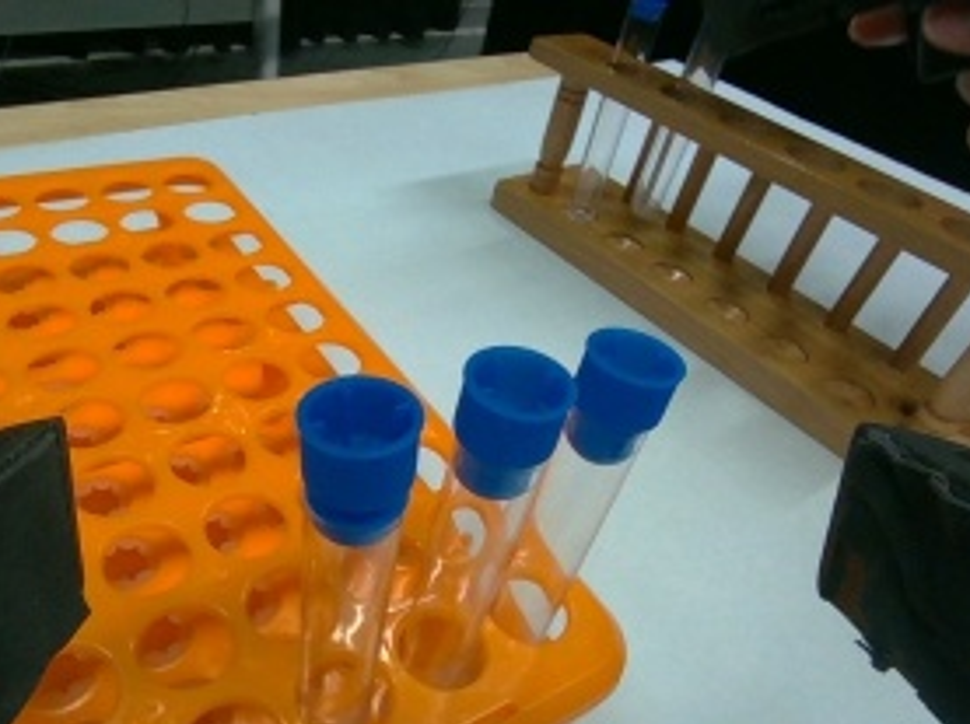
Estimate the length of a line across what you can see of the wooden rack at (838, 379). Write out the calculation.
True size ≈ 9.1 cm
Edge pixels: (733, 376), (838, 155)
Size in pixels = √((838 − 733)² + (376 − 155)²) = 245 px
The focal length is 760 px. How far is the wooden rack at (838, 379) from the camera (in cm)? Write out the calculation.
Depth = focal length × true size / size in pixels = 760 × 9.1 / 245 = 28.2 cm
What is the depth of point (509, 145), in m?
0.47
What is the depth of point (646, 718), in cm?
20.0
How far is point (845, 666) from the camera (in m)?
0.22
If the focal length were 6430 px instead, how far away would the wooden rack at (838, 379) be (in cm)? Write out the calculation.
Depth = focal length × true size / size in pixels = 6430 × 9.1 / 245 = 238.8 cm
